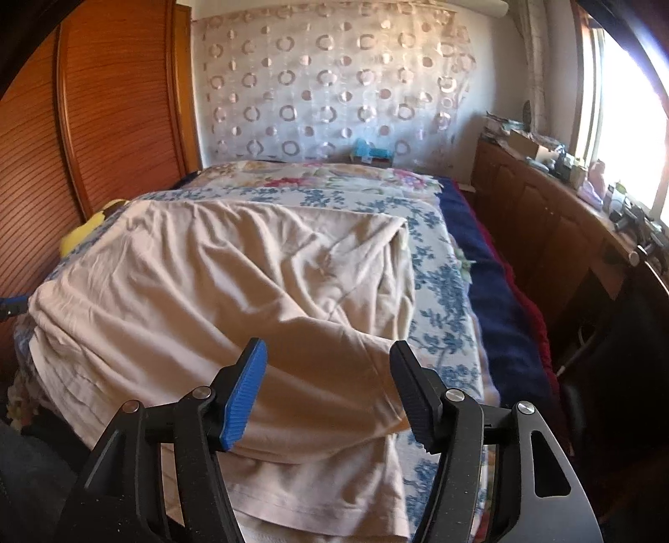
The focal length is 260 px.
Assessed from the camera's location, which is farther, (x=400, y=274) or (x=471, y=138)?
(x=471, y=138)

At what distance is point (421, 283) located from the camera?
25.5 cm

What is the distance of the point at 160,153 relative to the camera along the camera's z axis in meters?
1.01

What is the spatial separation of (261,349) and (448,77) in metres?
2.19

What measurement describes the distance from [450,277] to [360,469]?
21.5cm

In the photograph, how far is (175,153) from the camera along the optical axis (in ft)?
3.70

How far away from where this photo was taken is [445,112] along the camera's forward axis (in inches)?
60.38

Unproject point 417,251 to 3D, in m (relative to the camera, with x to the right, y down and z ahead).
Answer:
(0.109, -0.030, 0.296)

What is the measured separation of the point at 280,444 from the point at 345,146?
2.12 m

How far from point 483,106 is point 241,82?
6.477 ft

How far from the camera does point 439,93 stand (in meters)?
1.45

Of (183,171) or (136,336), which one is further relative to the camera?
(183,171)

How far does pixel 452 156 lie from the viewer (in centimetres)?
177.1

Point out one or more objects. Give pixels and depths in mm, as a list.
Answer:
- cluttered wooden cabinet (544, 217): 935 mm
- dark blue blanket (498, 301): 584 mm

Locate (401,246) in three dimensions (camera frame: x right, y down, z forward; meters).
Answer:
(0.086, -0.035, 0.289)

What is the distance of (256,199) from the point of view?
40.8 cm

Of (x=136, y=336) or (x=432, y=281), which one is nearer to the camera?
(x=136, y=336)

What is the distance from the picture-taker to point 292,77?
1.55 m
